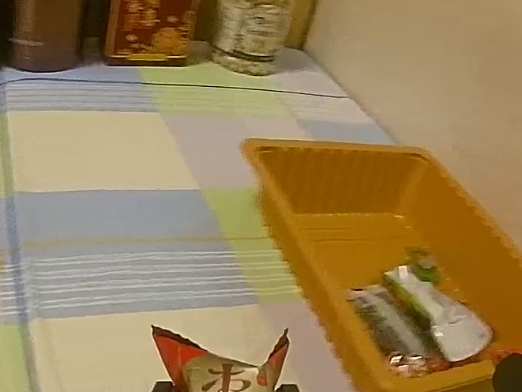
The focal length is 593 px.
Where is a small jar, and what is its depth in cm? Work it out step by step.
Position in the image: (254, 18)
Opposite edges: (216, 9), (289, 27)
Span in pixels = √((289 − 216)² + (27 − 9)²) = 75 px
Physical span ≈ 9.9 cm
Depth = focal length × physical span / span in pixels = 593 × 9.9 / 75 = 78.3 cm
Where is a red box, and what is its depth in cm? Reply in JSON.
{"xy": [158, 2], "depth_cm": 66.6}
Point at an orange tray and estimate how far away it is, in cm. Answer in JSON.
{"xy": [327, 152], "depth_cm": 52.2}
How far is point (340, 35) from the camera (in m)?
0.806
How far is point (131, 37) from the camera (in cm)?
68.4
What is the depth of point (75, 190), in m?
0.505
